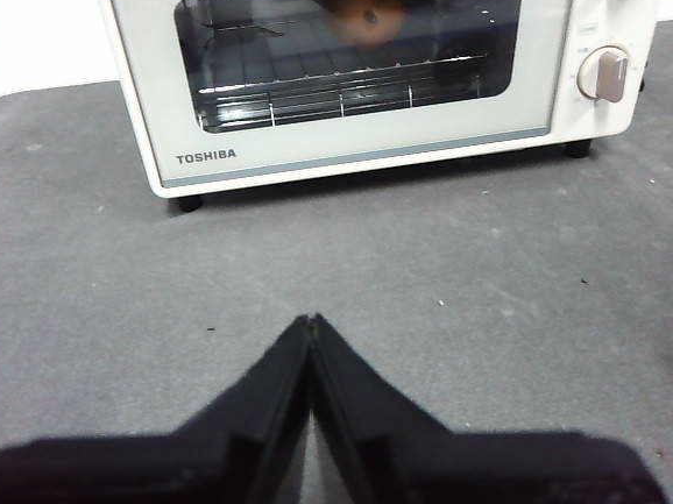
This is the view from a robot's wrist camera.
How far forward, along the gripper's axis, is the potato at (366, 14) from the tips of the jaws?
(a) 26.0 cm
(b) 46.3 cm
a
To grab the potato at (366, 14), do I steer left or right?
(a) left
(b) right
b
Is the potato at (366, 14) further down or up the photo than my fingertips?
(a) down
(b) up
b
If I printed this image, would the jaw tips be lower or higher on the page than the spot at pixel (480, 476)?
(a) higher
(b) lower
a
